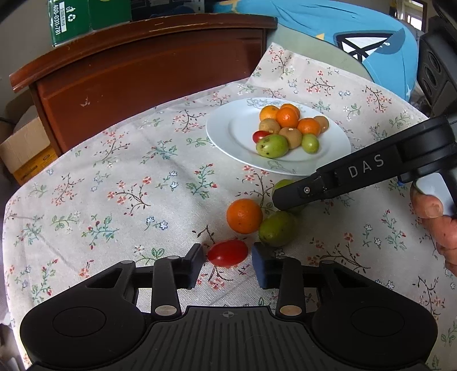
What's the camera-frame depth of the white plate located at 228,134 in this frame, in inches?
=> It's roughly 10.8 inches from the lens.
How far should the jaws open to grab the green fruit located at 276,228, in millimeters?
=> Somewhere near 29 millimeters.
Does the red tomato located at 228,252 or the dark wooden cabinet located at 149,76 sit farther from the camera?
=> The dark wooden cabinet, it's more distant.
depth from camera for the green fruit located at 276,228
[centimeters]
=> 16.0 centimeters, roughly.
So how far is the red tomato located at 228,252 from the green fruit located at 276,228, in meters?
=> It's about 0.041 meters.
